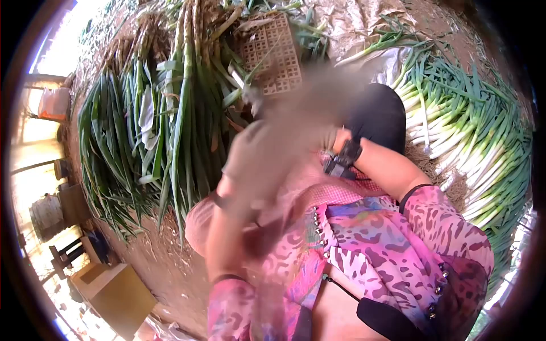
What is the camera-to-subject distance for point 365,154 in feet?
0.979

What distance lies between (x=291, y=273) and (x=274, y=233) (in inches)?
8.27

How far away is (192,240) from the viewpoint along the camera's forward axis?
387 millimetres

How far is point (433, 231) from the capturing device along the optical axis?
141mm

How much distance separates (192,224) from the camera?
15.55 inches

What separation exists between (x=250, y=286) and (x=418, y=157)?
2.435 ft

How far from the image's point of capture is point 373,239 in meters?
0.185

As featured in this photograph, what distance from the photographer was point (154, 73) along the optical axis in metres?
0.459

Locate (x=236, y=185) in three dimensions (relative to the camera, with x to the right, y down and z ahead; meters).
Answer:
(-0.075, 0.025, 0.315)

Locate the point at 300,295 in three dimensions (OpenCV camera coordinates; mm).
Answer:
(29, 153, 176)

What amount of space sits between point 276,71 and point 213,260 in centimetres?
59.6

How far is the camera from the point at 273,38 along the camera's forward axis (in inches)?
20.99

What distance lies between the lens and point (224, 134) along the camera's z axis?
558mm

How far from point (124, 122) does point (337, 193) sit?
2.396 feet

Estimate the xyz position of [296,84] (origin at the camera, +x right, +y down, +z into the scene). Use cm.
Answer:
(6.9, -30.4, 55.1)

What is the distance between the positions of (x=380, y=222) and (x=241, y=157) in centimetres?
25.7

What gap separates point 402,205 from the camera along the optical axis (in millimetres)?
244
